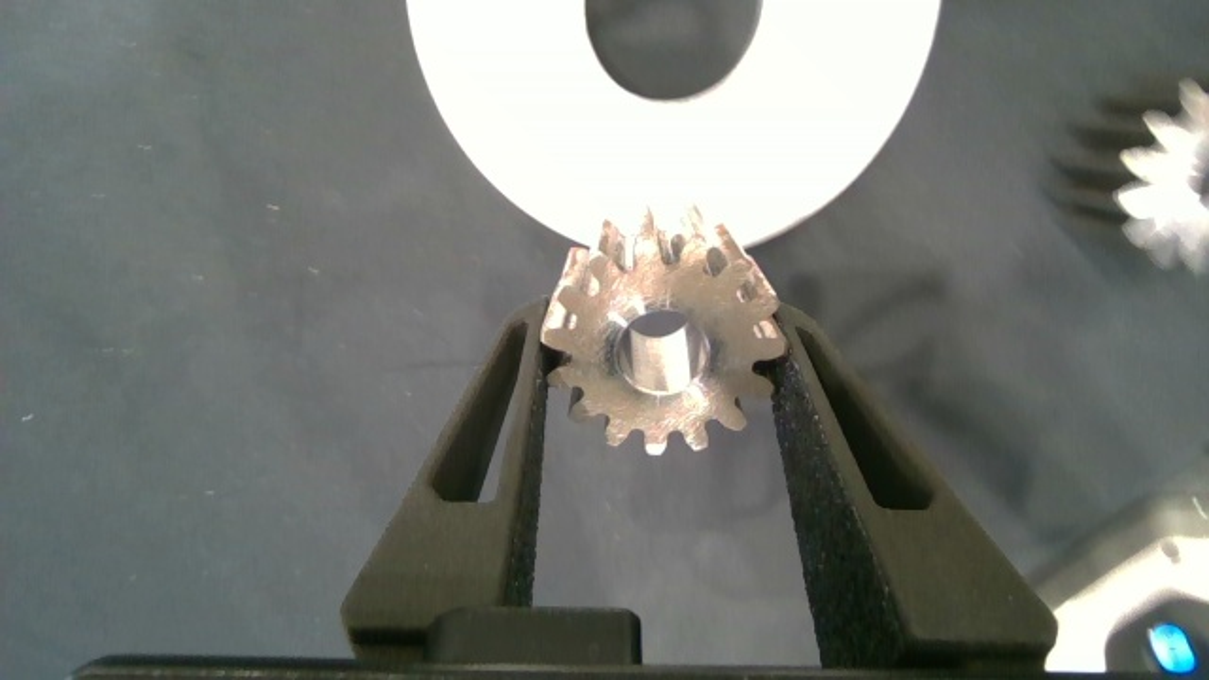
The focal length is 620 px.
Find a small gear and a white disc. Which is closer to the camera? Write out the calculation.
Small gear: at (662, 380), depth ≈ 11.3 cm
White disc: at (752, 150), depth ≈ 17.7 cm
Compare the depths: 11.3 < 17.7
Closer: small gear
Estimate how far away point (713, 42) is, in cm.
16.8
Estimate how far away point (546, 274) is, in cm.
19.3
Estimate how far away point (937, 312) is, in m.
0.201
